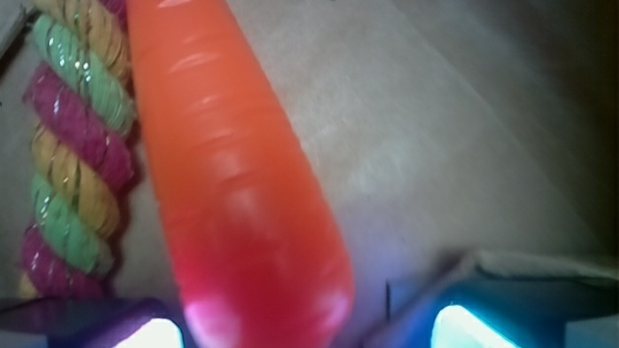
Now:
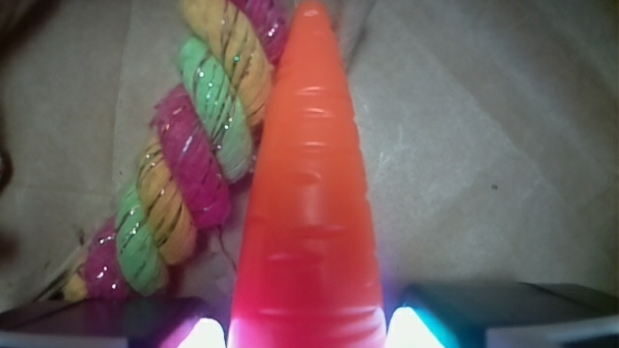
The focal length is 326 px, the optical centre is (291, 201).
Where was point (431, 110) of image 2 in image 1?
out of view
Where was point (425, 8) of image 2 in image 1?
out of view
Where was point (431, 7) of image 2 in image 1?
out of view
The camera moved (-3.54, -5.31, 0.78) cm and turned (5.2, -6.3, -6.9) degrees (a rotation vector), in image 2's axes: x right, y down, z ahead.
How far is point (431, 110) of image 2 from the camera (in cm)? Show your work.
Same point in image 1: out of view, so can't triangulate
Depth by eye: about 8.5 cm
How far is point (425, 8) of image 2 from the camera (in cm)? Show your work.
Same point in image 1: out of view, so can't triangulate
Depth by eye: about 8.7 cm
